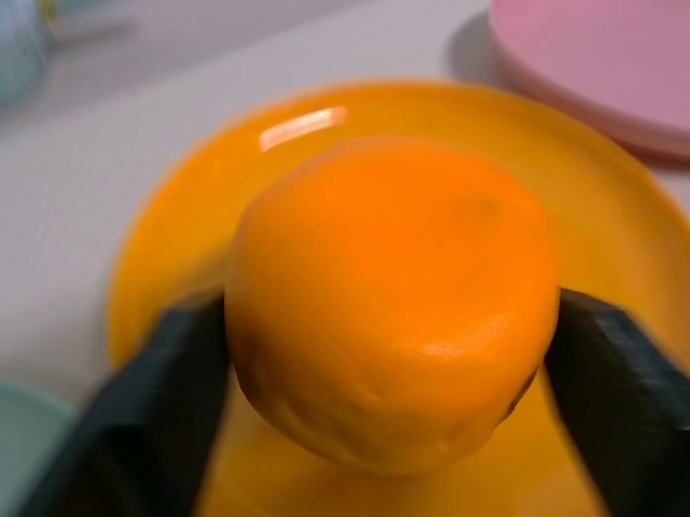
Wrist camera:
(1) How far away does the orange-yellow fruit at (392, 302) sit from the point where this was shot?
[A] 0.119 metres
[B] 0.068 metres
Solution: [B] 0.068 metres
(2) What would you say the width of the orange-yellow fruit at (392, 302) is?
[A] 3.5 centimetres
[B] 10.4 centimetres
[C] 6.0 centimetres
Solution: [C] 6.0 centimetres
